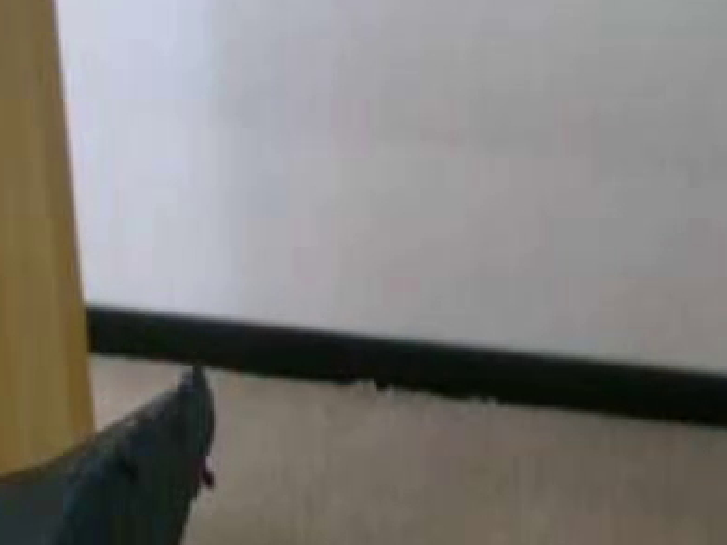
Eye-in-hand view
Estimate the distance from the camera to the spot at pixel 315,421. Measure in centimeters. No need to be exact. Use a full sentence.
In camera coordinates, the spot at pixel 315,421 has a depth of 100 centimeters.
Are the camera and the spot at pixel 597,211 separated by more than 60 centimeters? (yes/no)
yes
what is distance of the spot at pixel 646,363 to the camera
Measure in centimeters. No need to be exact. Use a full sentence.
The range from the camera to the spot at pixel 646,363 is 97 centimeters.
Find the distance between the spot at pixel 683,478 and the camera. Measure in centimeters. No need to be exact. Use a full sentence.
In this image, the depth of the spot at pixel 683,478 is roughly 88 centimeters.
